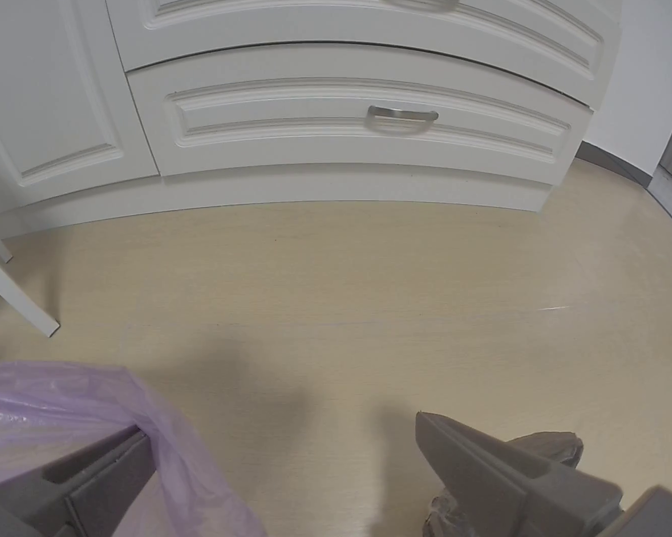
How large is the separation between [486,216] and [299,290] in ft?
1.357

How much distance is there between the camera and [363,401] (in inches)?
9.89

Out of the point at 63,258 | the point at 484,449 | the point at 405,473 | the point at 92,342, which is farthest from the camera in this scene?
the point at 63,258

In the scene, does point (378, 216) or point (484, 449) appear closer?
point (484, 449)

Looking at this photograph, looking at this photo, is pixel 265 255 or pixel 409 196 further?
pixel 409 196

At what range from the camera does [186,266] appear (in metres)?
0.354

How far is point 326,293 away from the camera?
0.343 metres

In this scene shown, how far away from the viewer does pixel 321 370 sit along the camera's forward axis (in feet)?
0.887

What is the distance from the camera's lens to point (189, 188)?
1.373 feet

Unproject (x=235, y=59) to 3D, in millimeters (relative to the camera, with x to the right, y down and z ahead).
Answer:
(-120, -280, 279)

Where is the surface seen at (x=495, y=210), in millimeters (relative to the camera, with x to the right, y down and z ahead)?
(343, -126, 527)

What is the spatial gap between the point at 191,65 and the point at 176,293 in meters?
0.318

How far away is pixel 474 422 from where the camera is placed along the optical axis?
0.243 metres

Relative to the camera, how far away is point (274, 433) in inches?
8.68

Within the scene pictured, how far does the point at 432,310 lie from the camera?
338mm

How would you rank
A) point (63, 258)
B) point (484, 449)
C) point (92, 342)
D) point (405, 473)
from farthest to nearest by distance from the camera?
point (63, 258)
point (92, 342)
point (405, 473)
point (484, 449)

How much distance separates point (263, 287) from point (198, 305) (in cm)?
9.2

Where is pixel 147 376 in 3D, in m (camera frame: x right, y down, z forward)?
(-0.212, 0.123, 0.235)

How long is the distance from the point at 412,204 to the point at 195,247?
1.312ft

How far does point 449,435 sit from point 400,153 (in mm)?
426

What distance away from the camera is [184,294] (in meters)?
0.319

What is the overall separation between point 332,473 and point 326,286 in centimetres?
22.0
